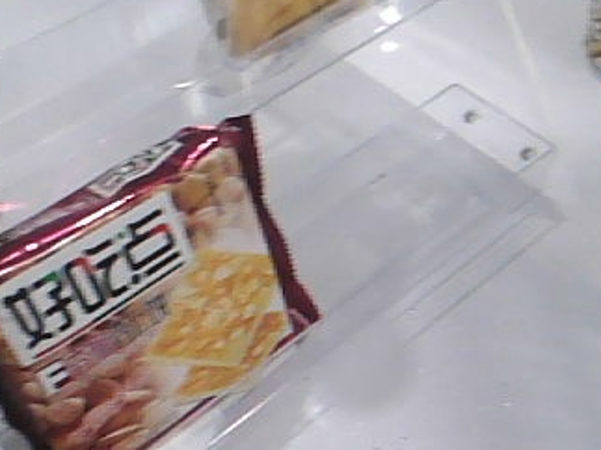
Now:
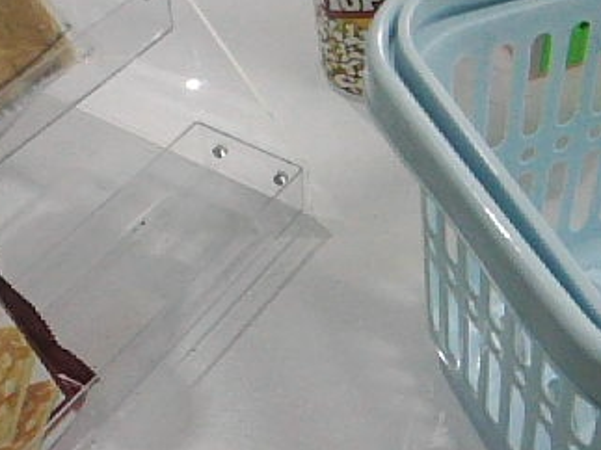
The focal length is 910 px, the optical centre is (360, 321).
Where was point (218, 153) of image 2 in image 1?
[468, 119]
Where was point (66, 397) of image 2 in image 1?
[293, 331]
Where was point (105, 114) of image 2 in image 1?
[365, 64]
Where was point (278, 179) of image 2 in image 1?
[524, 154]
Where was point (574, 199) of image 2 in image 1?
out of view
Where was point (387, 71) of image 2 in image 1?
out of view
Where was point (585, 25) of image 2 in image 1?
out of view
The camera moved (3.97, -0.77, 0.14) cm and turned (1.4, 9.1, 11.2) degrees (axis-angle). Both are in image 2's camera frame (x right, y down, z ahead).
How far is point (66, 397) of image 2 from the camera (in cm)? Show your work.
Match in image 1: (293, 331)
Lens distortion: small
Corrected for the turn = (293, 331) rotated by (-1.4, -9.1, -11.2) degrees = (151, 381)
Shift in x = 151 - 66 = 85 px
Pixels from centre = 151 - 360 = -209 px
Depth = (focal length * move right - pixels from centre * move ahead) / shift = (910 * 3.97 - (-209) * 0.14) / 85 = (3612.7 - (-29.26)) / 85 = 3641.96 / 85 = 42.8 cm
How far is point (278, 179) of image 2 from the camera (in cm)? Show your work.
Match in image 1: (524, 154)
Lens distortion: small
Corrected for the turn = (524, 154) rotated by (-1.4, -9.1, -11.2) degrees = (346, 165)
Shift in x = 346 - 278 = 68 px
Pixels from centre = 346 - 360 = -14 px
Depth = (focal length * move right - pixels from centre * move ahead) / shift = (910 * 3.97 - (-14) * 0.14) / 68 = (3612.7 - (-1.96)) / 68 = 3614.66 / 68 = 53.2 cm
